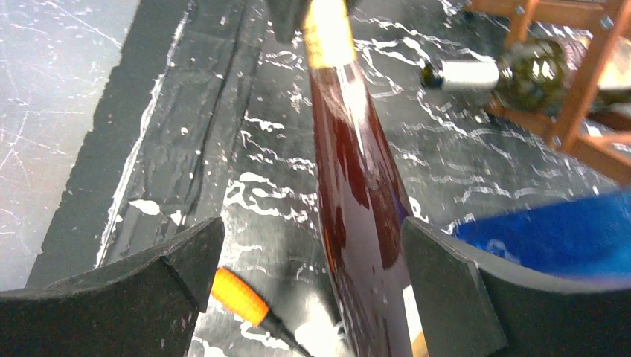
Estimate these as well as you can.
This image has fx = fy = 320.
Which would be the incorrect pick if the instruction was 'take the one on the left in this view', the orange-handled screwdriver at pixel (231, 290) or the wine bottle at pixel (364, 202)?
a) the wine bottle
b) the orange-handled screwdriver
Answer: a
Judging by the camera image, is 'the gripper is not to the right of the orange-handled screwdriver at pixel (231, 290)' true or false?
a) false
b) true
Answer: a
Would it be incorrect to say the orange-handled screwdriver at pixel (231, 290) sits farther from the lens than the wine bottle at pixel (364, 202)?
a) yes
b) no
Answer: b
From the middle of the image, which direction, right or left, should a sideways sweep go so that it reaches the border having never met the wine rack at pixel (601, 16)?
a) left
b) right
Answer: a
